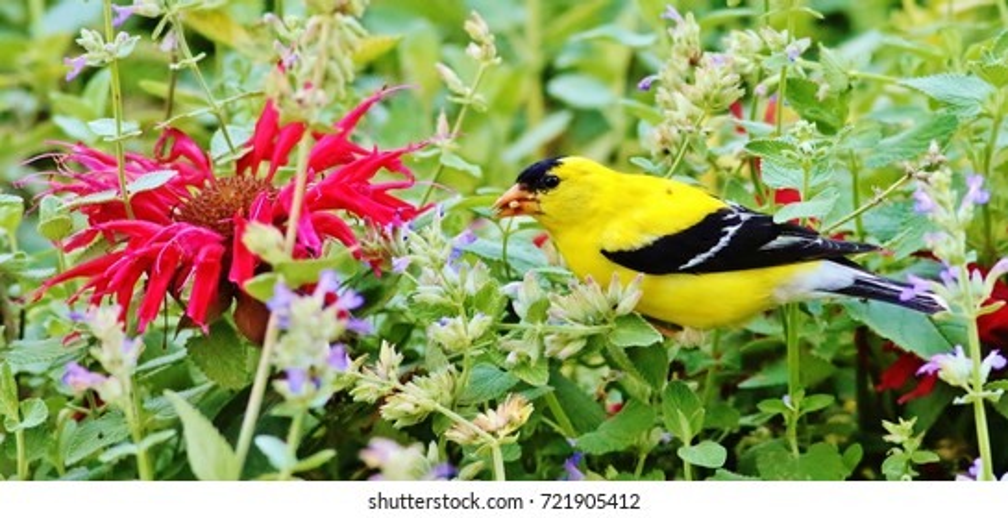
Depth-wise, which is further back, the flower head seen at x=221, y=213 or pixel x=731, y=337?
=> pixel x=731, y=337
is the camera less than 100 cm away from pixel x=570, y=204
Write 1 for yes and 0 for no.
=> 1
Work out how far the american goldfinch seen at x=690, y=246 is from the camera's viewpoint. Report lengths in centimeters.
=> 62.1
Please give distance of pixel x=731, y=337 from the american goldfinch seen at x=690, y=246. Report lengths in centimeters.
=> 7.1
